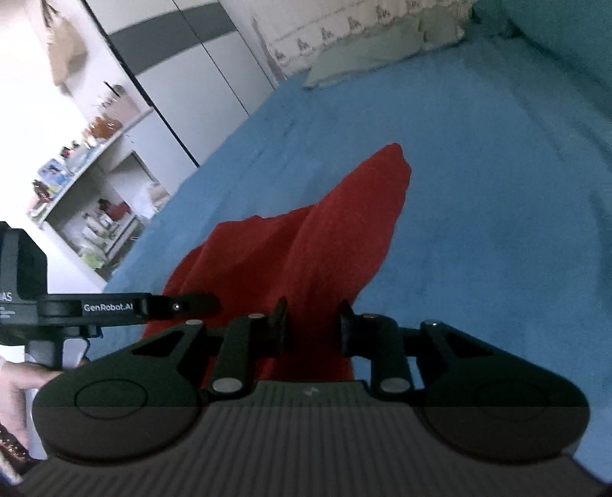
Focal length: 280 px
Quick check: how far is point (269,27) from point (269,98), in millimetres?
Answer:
About 567 millimetres, straight-line.
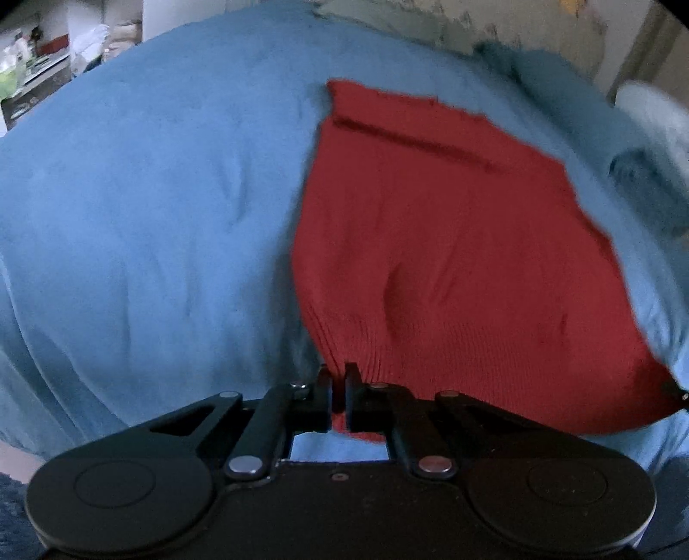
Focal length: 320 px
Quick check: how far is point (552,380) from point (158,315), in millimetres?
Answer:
About 303 millimetres, straight-line.
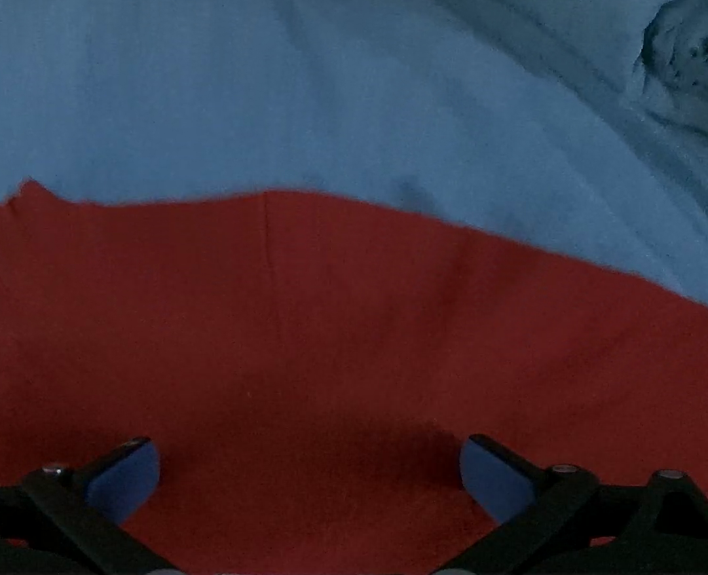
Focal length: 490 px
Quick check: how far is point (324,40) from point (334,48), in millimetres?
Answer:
About 16 millimetres, straight-line.
